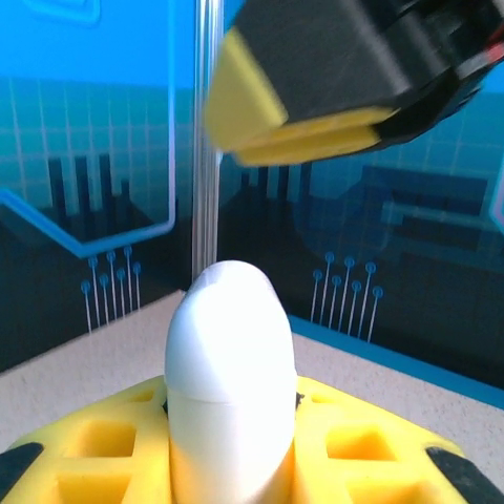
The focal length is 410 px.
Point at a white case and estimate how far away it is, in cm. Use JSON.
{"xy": [230, 383], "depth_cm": 5.9}
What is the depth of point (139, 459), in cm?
6.0
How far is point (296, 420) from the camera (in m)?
0.070
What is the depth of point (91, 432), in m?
0.070
